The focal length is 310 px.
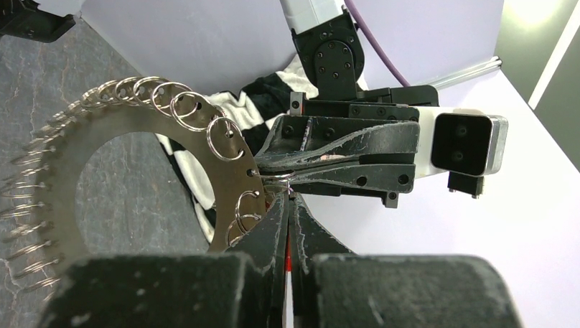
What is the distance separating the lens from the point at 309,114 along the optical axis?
0.792 ft

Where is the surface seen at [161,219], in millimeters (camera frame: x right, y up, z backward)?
(-273, -119, -661)

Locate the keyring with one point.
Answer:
(280, 176)

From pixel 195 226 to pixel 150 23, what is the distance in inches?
19.69

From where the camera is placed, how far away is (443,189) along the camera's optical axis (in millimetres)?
873

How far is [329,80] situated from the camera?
28.7 centimetres

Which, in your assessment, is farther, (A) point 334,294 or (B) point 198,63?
(B) point 198,63

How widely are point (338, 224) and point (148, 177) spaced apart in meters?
0.533

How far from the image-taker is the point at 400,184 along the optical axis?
0.710 feet

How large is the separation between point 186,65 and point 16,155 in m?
0.497

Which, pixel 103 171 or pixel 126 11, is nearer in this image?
pixel 103 171

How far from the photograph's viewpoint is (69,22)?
39.3cm

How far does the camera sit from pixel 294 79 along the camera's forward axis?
2.737 ft

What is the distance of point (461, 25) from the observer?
85.5cm

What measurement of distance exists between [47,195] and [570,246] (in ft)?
3.273

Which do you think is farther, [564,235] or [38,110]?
[564,235]

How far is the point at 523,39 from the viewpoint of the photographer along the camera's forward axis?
64.41 inches

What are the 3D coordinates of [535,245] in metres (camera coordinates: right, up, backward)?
(0.604, -0.201, -0.750)
